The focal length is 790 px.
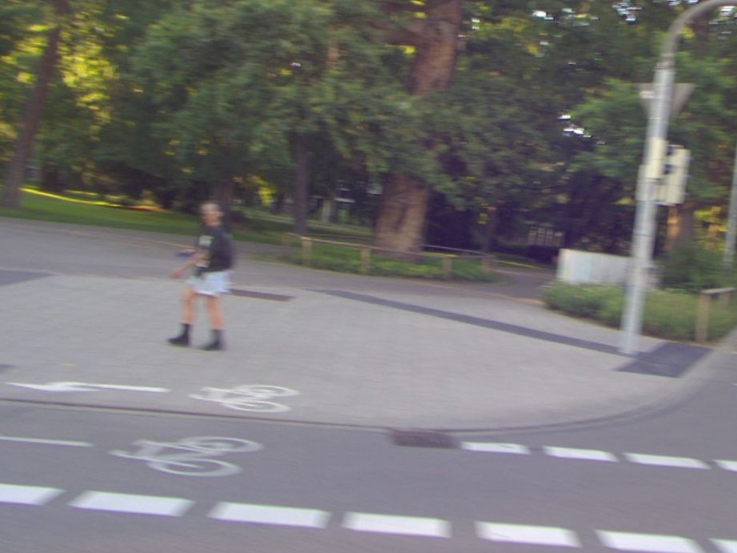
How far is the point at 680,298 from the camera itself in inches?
631

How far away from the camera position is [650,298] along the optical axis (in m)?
16.1

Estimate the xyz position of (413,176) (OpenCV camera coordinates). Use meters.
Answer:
(1.19, -2.48, 20.46)

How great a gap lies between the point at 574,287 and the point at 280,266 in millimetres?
8494

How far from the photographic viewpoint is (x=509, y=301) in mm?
19407

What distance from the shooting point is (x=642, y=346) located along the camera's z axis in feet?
42.4

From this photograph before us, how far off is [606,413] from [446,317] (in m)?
6.61

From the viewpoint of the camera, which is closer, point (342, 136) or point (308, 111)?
point (308, 111)

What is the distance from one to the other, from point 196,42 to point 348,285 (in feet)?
26.0

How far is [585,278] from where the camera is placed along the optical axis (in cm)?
1919

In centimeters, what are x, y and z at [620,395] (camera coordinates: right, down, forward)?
(281, 129, 850)

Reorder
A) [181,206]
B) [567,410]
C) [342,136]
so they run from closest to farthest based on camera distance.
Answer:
1. [567,410]
2. [342,136]
3. [181,206]

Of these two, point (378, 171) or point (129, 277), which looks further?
point (378, 171)

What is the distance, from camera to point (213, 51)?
867 inches

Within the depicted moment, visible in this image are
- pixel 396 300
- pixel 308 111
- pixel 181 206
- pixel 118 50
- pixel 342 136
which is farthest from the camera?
pixel 181 206

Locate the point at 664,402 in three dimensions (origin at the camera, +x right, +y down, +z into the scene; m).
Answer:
(3.26, 1.35, 8.32)

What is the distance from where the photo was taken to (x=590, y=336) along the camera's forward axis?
13.5 m

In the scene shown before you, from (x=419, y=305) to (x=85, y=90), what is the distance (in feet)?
136

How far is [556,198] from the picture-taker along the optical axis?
62465 mm

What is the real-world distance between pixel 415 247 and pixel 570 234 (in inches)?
1152

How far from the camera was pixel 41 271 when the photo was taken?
48.0ft

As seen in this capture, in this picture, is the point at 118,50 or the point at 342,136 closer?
the point at 342,136

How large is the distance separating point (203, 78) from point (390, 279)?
7.60m
